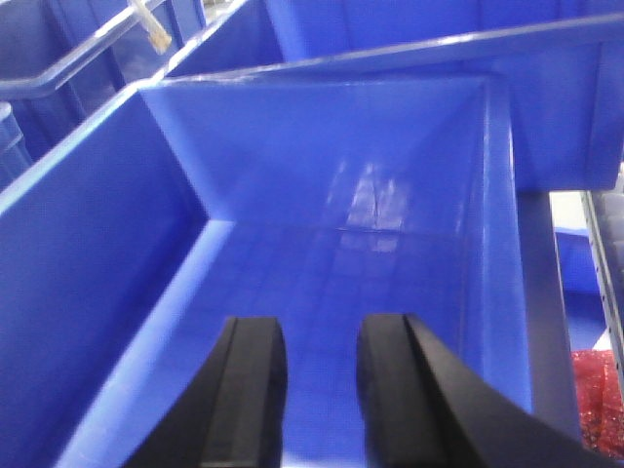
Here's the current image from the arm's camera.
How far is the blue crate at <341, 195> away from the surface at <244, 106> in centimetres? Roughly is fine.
13
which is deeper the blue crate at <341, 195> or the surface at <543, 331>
blue crate at <341, 195>
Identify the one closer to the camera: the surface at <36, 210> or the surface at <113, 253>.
surface at <36, 210>
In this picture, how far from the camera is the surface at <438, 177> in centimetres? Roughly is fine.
45
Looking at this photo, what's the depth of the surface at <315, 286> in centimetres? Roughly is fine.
47
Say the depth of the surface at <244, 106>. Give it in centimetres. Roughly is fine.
47
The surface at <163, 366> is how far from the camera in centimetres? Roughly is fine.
43
